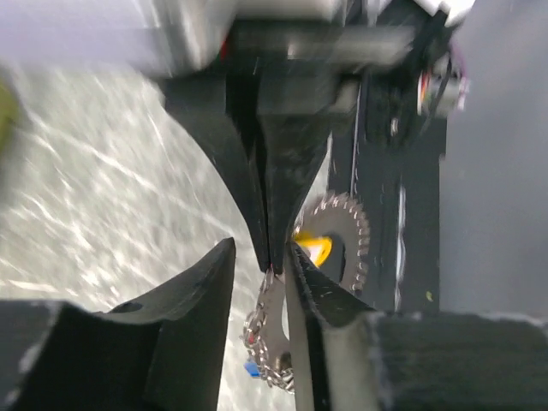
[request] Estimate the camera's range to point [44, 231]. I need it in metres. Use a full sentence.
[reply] The distance from the camera to point [44, 231] is 0.445 m.
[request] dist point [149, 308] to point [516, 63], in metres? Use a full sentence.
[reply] Point [516, 63] lies at a distance from point [149, 308] of about 0.621 m.
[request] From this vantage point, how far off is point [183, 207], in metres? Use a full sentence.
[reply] The camera is separated from point [183, 207] by 0.451 m.
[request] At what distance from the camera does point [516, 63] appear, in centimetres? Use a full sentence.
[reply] In this image, the depth of point [516, 63] is roughly 49.4 cm.
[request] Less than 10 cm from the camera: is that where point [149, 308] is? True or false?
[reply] true
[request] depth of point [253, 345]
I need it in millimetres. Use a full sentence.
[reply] The distance between the lens and point [253, 345] is 203 mm.
